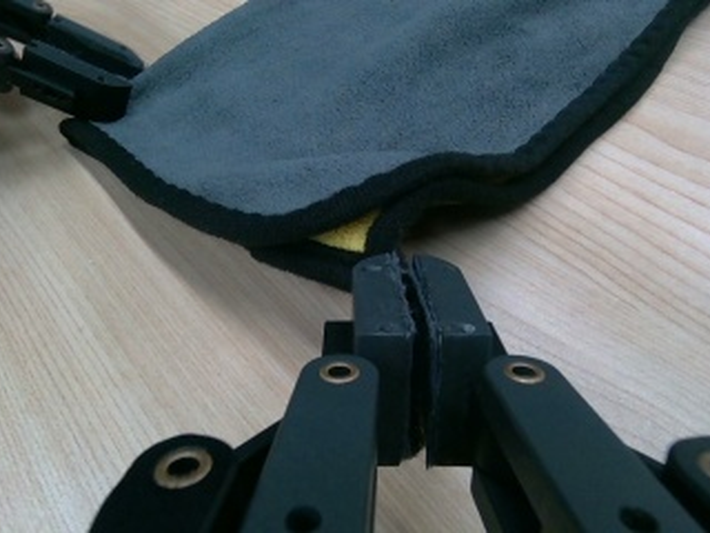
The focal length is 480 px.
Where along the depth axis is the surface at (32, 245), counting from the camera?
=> 194 millimetres
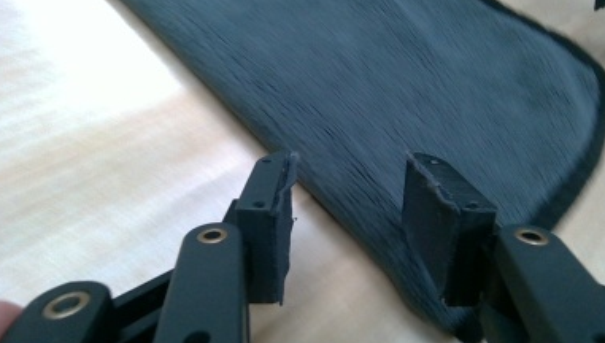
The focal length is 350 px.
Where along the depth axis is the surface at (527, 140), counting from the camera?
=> 171 millimetres
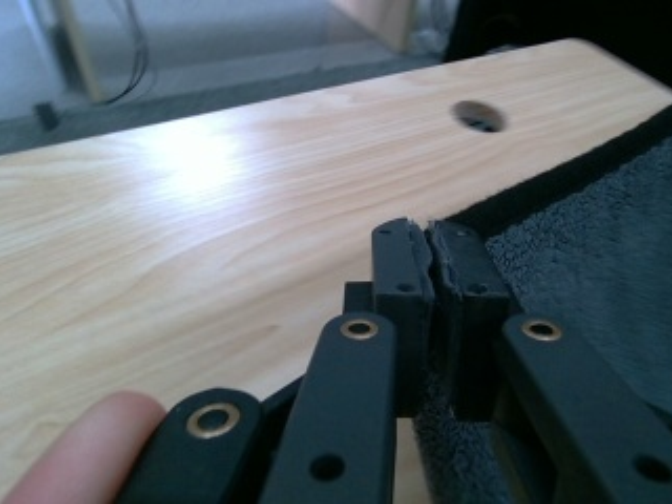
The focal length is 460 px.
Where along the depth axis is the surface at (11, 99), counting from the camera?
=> 1394 millimetres
